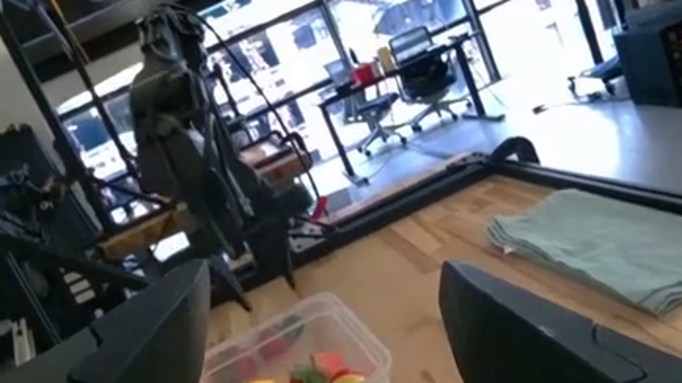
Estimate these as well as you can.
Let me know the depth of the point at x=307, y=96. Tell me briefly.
Approximately 424.3 cm.
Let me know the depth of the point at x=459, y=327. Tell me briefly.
Approximately 10.0 cm.
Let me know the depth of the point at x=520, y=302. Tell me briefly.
Approximately 8.7 cm.
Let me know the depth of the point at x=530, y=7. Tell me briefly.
Approximately 439.6 cm.
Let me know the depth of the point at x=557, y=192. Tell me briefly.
Approximately 64.4 cm.
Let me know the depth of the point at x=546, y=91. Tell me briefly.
Approximately 447.9 cm.
